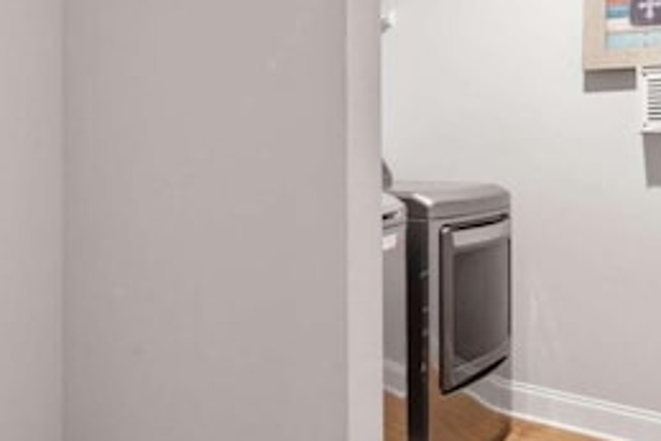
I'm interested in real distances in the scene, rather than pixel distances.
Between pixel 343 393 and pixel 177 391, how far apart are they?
1.25 ft

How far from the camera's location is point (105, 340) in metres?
1.34

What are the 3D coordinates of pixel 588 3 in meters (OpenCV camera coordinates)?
(0.96, -0.86, 2.54)

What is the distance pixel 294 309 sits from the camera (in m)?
1.08

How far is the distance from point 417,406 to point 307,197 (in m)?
1.28

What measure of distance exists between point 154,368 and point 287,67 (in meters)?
0.68

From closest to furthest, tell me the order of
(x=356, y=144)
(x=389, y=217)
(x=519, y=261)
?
(x=356, y=144)
(x=389, y=217)
(x=519, y=261)

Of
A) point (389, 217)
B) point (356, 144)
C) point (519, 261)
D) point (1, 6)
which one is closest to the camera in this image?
point (356, 144)

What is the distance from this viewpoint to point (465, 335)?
89.5 inches

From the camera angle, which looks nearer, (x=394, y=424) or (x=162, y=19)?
(x=162, y=19)

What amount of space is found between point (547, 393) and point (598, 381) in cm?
20

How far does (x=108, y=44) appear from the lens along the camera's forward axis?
4.14 feet

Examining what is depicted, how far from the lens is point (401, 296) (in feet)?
6.58

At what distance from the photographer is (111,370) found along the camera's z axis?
1.34 meters

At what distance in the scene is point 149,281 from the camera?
1251mm

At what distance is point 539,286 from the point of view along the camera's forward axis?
2768mm

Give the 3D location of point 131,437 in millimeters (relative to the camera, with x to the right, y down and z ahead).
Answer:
(-438, 457, 1311)

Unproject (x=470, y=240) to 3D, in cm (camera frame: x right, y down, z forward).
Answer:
(44, 5, 224)

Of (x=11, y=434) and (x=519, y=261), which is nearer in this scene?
(x=11, y=434)

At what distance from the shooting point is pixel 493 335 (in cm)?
248

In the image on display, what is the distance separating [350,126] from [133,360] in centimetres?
70

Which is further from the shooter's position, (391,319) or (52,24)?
(391,319)

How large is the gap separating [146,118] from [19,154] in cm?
33
